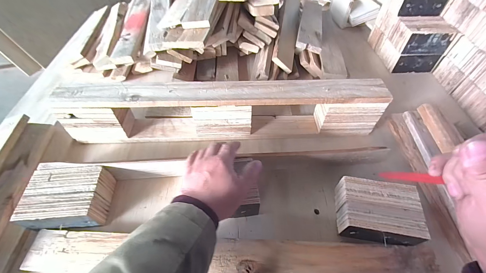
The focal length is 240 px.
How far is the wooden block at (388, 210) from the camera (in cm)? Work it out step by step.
Edge pixels: (335, 205), (425, 218)
Actual size ~ 15.5 cm
Size in the image = sqrt((425 - 335)**2 + (218 - 205)**2) = 91 px
Depth = focal length * actual size / size in the image = 240 * 15.5 / 91 = 40.9 cm
